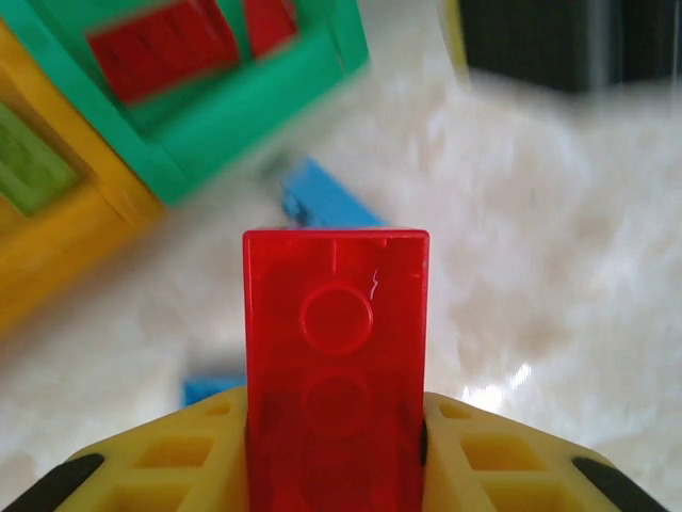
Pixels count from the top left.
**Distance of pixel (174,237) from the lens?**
Pixel (174,237) sits about 217 millimeters away.

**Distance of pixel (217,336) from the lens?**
Pixel (217,336) sits about 215 millimeters away.

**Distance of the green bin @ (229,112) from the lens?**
The green bin @ (229,112) sits about 182 millimeters away.

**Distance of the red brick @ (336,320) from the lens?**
The red brick @ (336,320) sits about 72 millimeters away.

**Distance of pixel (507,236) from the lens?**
Pixel (507,236) sits about 232 millimeters away.

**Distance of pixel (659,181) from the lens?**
Pixel (659,181) sits about 242 millimeters away.

